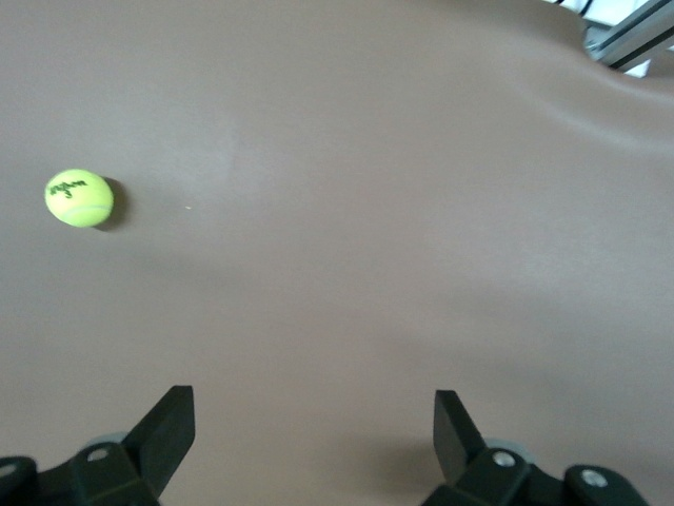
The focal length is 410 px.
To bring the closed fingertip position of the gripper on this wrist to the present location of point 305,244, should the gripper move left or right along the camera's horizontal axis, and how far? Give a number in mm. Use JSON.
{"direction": "left", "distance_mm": 33}

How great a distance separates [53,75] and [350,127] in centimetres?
38.4

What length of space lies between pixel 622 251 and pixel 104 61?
0.692m

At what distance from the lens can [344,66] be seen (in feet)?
1.640

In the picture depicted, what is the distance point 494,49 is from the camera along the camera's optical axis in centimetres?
49.2

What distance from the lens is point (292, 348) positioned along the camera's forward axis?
0.527 meters

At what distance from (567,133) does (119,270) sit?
23.25 inches

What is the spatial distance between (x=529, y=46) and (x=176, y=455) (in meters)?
0.555

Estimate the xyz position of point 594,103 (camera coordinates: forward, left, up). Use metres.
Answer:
(0.492, -0.309, 0.187)

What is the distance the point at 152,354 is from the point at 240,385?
12.4 centimetres

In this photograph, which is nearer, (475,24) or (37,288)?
(475,24)

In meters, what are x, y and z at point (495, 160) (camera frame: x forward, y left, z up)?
(0.501, -0.191, 0.119)

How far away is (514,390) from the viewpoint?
0.521m

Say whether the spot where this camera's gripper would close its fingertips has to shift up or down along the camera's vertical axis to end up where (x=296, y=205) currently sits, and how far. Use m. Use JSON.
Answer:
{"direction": "up", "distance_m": 0.128}

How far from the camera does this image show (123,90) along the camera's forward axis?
0.512 m

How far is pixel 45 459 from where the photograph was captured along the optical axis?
552mm

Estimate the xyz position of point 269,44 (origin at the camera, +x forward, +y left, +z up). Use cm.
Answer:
(50.1, 8.8, 26.3)

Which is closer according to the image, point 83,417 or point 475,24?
point 475,24

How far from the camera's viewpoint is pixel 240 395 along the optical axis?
0.534m

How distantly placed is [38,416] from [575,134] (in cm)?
78.8

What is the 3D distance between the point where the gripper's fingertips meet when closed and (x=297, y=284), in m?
0.361

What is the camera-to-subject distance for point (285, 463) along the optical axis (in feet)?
1.767

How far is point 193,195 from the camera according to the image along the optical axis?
0.518m

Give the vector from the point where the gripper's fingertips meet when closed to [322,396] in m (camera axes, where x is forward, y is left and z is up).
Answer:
(0.366, 0.012, -0.119)
